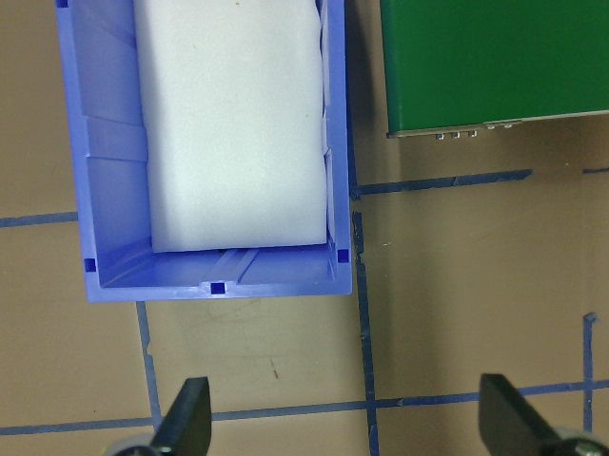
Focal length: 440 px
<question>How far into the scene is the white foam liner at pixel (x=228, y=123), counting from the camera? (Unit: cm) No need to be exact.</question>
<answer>42 centimetres</answer>
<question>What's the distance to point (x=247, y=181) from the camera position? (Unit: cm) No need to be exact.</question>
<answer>42 centimetres</answer>
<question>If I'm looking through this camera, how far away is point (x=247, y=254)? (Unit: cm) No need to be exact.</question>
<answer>42 centimetres</answer>
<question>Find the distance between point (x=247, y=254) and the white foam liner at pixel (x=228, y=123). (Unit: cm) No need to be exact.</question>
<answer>13 centimetres</answer>
